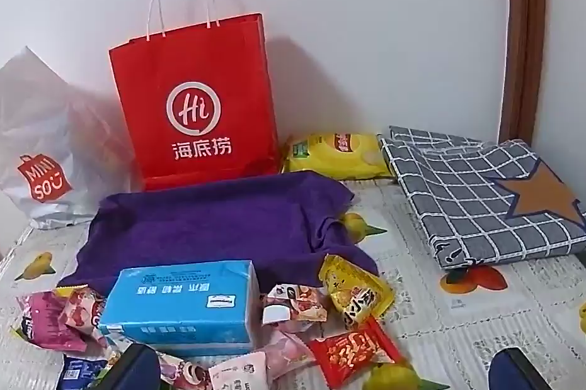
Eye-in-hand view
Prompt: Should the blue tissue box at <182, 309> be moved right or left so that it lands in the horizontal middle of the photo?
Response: right

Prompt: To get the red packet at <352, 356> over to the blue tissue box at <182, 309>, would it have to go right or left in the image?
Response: left

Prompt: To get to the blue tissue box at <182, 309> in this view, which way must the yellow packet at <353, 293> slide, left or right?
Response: left

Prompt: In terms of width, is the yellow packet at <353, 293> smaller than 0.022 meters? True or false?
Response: false

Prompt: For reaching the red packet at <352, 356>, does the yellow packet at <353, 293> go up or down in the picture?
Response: down

